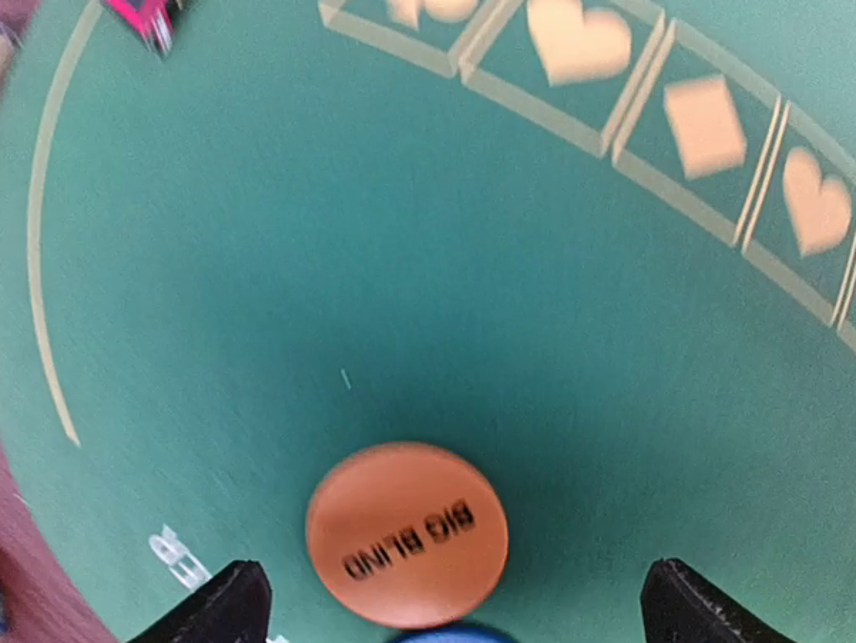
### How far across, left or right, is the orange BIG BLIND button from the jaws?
0.5 in to the left.

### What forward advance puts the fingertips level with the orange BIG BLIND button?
0.7 in.

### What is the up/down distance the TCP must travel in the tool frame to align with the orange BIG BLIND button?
0.1 in up.

